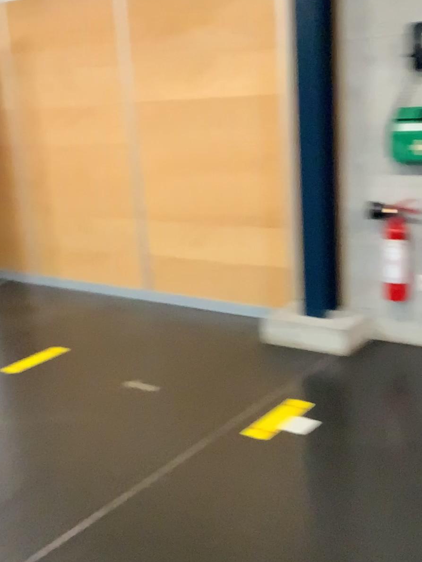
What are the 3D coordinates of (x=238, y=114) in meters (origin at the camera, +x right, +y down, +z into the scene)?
(0.16, -0.96, 4.40)

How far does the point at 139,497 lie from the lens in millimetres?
2694

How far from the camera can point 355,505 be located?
2554mm

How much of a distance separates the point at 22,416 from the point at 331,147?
2.14 meters

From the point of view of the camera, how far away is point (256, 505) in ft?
8.52

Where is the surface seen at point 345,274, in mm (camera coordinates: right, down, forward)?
(706, -33, 4013)

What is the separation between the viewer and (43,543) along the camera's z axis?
8.01 feet

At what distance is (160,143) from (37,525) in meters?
2.77

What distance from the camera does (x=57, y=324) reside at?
4.76m

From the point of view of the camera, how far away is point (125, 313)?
4850 mm

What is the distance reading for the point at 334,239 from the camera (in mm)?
4282

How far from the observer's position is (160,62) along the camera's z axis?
4.64 metres

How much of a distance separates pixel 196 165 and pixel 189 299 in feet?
2.78

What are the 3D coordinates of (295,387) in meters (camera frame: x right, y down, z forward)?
(0.40, 0.50, 3.56)

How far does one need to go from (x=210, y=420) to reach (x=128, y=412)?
1.29ft

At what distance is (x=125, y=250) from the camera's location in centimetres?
498
